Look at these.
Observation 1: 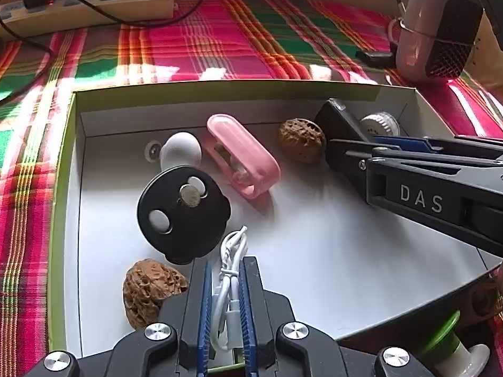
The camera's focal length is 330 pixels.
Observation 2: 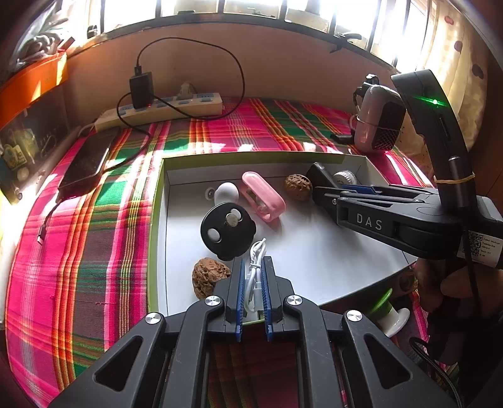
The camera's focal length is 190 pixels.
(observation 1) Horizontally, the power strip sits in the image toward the left.
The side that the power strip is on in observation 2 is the left.
